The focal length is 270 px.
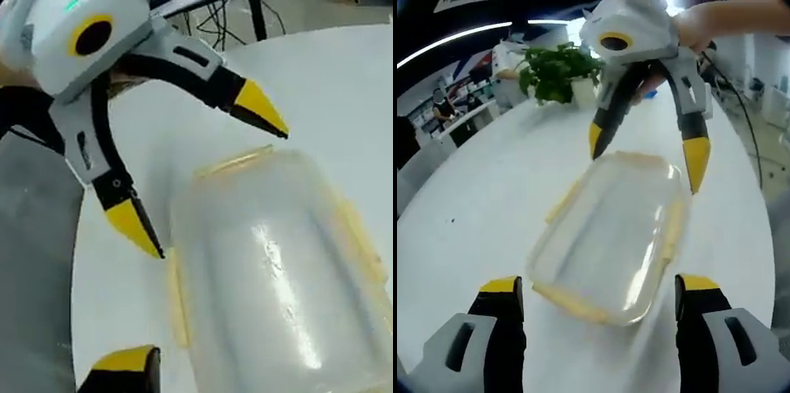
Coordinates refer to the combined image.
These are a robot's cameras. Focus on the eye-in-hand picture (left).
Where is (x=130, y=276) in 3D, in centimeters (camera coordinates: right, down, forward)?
(-7.0, 7.7, 26.2)

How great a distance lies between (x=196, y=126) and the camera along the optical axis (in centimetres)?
38.7

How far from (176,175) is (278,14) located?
405.9 cm

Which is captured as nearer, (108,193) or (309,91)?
(108,193)

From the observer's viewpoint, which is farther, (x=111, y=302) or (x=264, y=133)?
(x=264, y=133)

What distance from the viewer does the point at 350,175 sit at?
23.5 centimetres

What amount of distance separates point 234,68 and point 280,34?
2.672 meters

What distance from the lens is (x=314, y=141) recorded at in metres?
0.282

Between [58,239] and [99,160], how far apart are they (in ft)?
1.111

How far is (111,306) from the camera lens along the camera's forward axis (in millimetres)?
250

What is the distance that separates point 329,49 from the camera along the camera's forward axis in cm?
44.3

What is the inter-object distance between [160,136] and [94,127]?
247mm

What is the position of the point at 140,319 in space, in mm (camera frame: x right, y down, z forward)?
(-57, 107, 228)

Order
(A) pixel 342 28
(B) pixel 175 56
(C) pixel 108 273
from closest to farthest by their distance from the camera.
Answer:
(B) pixel 175 56 → (C) pixel 108 273 → (A) pixel 342 28

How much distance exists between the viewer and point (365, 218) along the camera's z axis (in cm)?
20.1

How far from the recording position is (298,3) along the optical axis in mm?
3570

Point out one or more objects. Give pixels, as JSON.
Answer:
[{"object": "grey chair", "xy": [6, 278]}]

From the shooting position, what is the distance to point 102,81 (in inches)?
6.74
